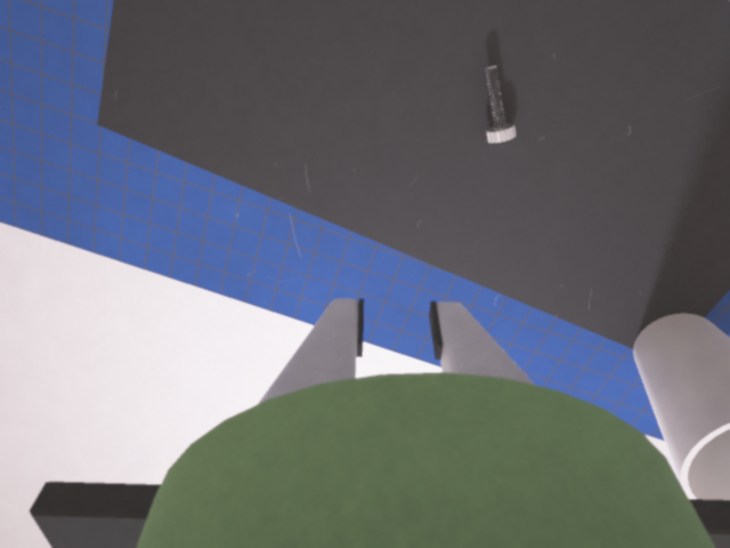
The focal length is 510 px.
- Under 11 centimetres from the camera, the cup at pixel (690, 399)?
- No
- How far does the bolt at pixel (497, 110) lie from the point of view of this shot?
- 25.2 centimetres
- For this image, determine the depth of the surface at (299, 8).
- 24.9 centimetres
